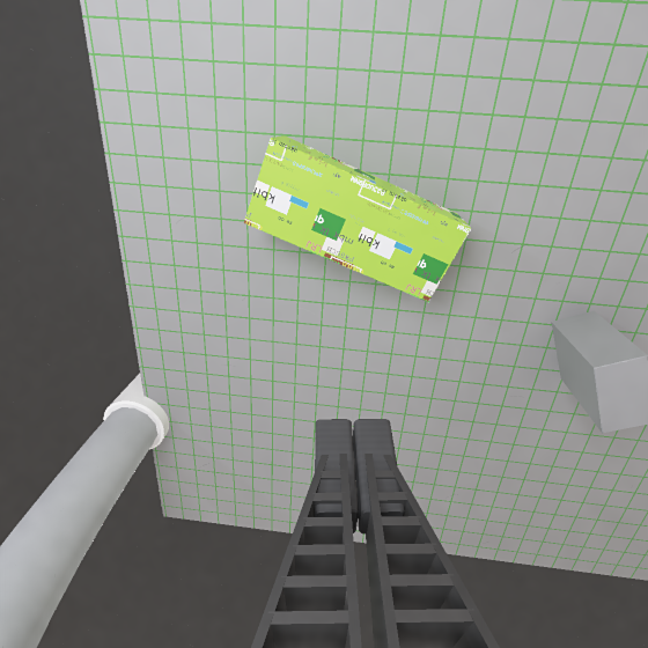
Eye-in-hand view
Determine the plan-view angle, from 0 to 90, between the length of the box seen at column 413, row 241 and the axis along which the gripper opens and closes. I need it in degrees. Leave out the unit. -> 22
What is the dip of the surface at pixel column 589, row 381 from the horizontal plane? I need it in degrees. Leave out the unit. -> 90
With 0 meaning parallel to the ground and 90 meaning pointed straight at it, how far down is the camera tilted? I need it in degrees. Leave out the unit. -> 64
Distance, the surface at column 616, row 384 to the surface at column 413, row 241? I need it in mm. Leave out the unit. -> 239
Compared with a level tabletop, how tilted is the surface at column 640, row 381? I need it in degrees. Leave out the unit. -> 0
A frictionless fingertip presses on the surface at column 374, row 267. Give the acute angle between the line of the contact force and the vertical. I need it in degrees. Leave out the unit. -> 0
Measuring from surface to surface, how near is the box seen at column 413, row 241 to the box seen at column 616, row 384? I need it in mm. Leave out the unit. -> 161
